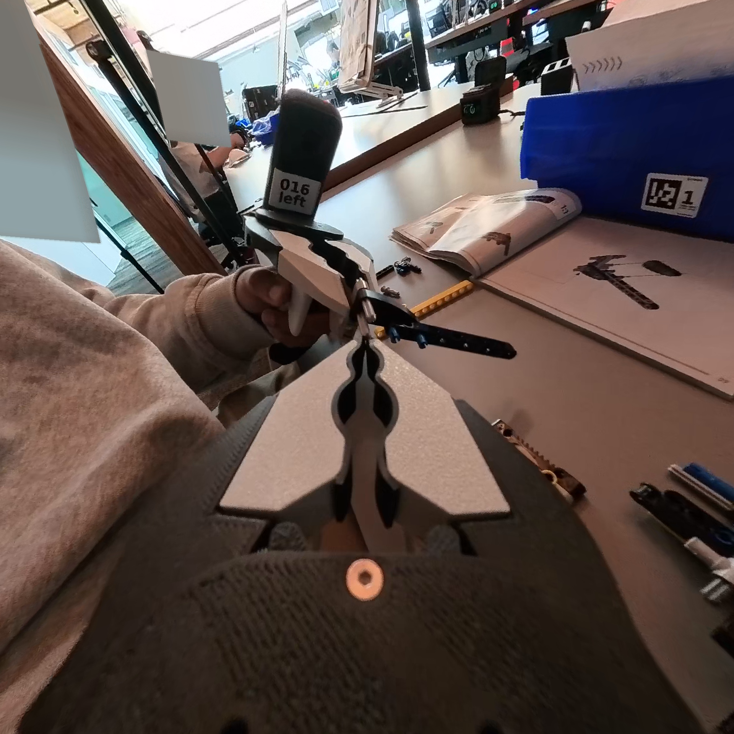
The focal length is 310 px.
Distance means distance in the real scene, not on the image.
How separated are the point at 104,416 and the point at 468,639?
25.0cm

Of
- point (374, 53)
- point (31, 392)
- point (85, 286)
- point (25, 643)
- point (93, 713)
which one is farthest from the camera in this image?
point (374, 53)

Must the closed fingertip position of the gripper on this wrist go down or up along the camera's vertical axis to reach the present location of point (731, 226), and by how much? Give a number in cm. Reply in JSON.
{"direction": "up", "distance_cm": 8.6}

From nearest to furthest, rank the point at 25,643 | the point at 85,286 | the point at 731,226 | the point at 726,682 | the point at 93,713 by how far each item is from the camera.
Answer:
the point at 93,713 → the point at 726,682 → the point at 25,643 → the point at 731,226 → the point at 85,286

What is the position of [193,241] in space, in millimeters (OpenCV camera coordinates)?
(-943, -686, 1676)

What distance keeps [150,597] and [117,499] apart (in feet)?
0.50

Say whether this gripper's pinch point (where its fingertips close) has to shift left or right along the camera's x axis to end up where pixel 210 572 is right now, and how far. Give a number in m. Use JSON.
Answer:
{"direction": "left", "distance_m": 0.026}

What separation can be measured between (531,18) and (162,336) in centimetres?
247.8

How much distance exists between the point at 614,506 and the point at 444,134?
2.696 feet

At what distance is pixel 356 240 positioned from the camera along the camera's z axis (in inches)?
18.45

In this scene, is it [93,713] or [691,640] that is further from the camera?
[691,640]

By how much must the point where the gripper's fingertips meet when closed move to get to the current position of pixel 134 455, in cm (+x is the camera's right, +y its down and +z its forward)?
(-13.3, 6.5, 2.4)

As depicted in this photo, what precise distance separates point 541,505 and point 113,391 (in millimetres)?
265

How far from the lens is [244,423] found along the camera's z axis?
85 millimetres

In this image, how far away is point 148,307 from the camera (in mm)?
327

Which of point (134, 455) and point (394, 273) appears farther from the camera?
point (394, 273)

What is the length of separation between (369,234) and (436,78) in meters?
5.19

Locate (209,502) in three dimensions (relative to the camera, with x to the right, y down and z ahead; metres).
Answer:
(-0.033, 0.029, 0.065)

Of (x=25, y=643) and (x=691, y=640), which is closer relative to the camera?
(x=691, y=640)

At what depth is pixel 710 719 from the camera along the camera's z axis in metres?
0.10

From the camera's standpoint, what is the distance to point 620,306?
220mm

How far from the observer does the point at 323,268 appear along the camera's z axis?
174mm

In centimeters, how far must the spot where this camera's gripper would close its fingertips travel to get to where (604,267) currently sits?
22.7

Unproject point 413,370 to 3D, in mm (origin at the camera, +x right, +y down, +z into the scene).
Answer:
(16, 1, 108)

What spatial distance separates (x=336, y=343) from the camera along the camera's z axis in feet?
1.02

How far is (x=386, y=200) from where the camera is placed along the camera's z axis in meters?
0.54

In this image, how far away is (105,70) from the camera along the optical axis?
1.973 feet
